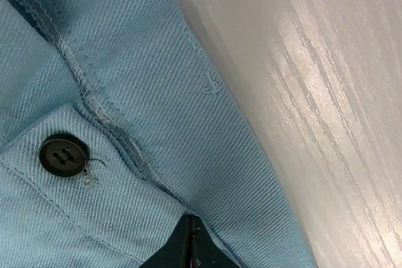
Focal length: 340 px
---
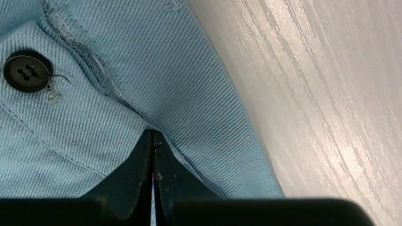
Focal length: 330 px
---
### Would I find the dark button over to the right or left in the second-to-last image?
left

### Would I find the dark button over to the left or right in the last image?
left

